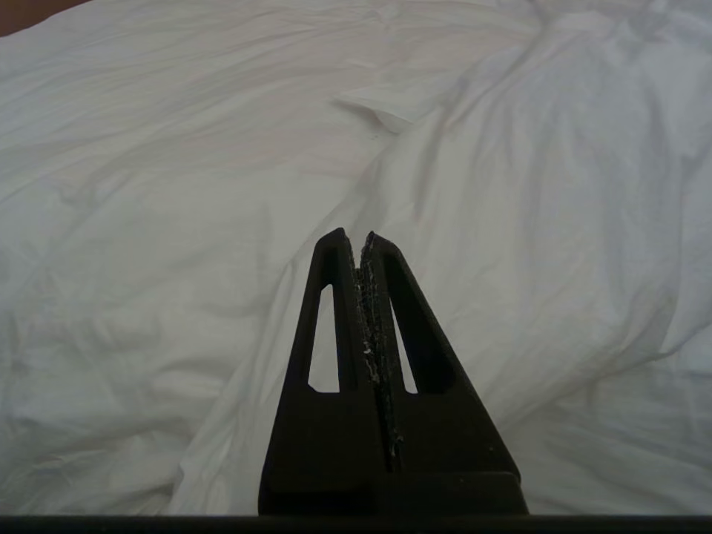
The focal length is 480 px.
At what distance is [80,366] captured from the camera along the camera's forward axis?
380 millimetres

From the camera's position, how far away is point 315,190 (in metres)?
0.46

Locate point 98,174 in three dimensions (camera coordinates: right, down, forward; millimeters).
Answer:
(-269, -96, 481)

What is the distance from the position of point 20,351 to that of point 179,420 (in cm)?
15.8

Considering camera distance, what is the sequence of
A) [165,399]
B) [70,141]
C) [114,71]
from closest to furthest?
[165,399] → [70,141] → [114,71]

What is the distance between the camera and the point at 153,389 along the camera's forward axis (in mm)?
369

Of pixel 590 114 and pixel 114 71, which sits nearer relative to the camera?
pixel 590 114

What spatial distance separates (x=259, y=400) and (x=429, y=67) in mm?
646

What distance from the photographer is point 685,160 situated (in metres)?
0.37

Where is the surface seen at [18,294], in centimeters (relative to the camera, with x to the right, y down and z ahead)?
(-29.9, 2.4, 40.2)

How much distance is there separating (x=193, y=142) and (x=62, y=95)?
0.28m

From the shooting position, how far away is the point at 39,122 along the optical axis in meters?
0.59

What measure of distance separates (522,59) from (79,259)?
0.45 m

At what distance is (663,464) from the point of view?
0.45 metres

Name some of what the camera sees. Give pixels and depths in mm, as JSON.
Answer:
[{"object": "duvet", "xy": [107, 259], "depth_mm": 411}]

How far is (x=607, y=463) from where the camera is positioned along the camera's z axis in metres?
0.45

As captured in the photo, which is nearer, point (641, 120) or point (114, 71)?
point (641, 120)

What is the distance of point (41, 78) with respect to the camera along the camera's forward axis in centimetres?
69.9
